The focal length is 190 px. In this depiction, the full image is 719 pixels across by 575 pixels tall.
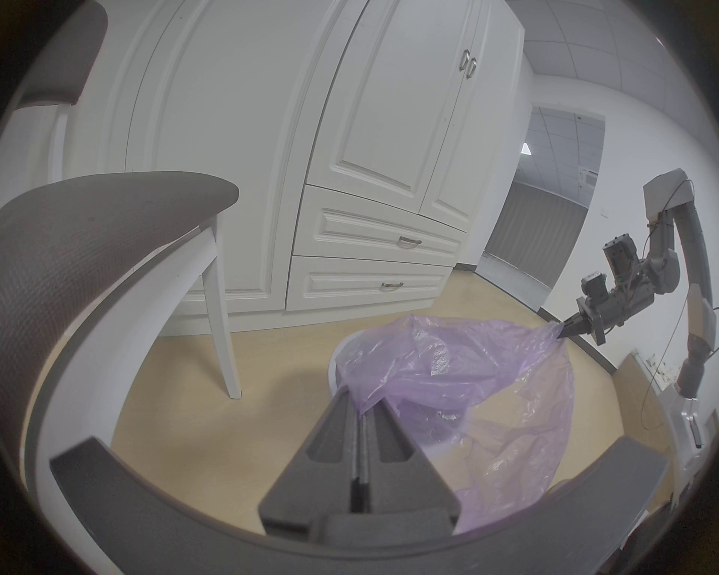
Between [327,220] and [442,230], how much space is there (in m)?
0.49

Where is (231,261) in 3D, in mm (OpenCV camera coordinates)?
(-309, -65, 417)

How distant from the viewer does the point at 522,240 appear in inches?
176.11

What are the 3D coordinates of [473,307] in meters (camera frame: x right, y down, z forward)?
(0.810, 0.138, 1.256)

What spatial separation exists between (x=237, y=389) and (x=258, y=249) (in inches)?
12.92

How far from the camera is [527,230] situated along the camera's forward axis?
4.32 meters

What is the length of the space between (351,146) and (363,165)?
0.185 ft

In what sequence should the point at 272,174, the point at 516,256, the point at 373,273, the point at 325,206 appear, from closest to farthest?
the point at 272,174, the point at 325,206, the point at 373,273, the point at 516,256

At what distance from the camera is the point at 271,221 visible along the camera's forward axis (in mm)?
420

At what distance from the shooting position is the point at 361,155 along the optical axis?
1.418ft

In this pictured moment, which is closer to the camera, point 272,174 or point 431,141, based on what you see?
point 272,174

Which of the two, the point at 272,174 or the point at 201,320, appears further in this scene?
the point at 201,320

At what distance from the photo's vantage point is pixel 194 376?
0.36m

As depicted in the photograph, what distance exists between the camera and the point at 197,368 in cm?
38.3

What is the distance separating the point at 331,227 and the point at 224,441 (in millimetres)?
559

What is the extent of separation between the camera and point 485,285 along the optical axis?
75.56 inches

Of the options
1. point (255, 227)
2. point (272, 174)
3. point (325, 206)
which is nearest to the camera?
point (272, 174)

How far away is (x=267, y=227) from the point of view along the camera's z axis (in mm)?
421

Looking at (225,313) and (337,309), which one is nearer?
(225,313)

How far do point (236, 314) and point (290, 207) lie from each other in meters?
0.34

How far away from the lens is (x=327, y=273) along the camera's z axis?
57.8 cm

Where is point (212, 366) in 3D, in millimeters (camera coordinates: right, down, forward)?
(-380, 202, 409)

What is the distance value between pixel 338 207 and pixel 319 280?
8.60 inches
